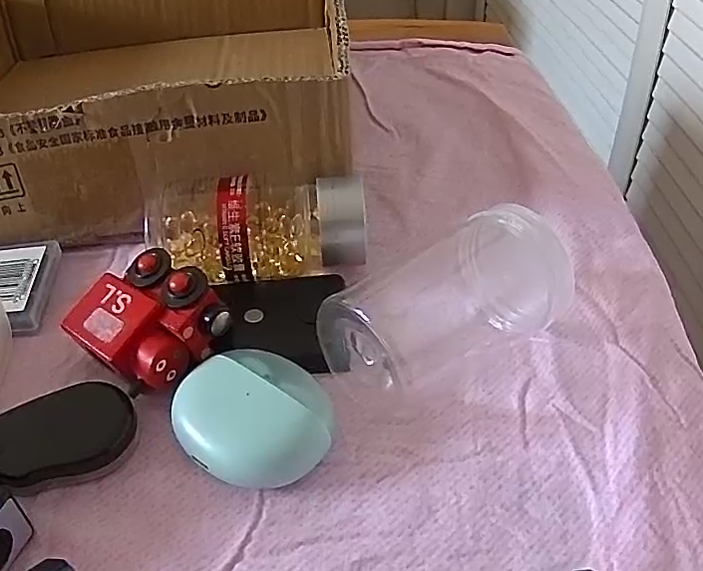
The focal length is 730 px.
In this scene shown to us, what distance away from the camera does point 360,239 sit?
31.4cm

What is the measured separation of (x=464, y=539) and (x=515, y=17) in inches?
46.59

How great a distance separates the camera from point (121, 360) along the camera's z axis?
0.266 metres

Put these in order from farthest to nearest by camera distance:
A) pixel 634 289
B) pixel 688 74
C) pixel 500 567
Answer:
pixel 688 74, pixel 634 289, pixel 500 567

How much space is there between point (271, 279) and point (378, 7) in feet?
4.212

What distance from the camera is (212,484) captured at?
0.252 metres

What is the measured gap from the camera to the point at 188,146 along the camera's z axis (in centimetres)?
32.4

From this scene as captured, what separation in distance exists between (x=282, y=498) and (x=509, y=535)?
0.257ft

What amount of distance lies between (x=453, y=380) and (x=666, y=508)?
0.318ft

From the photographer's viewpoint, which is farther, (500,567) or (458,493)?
(458,493)

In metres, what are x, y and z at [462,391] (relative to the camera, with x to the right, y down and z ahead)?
(0.043, 0.040, 0.284)

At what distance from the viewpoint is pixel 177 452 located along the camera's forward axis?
26.2 cm

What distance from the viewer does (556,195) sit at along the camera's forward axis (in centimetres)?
37.7

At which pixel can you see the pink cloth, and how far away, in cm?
[398, 564], 22.7 cm

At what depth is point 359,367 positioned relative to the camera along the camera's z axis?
0.293 meters

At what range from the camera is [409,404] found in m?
0.280

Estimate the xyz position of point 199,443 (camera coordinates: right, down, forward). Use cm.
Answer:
(-5.2, 5.4, 24.6)

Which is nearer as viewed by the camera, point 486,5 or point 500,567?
point 500,567
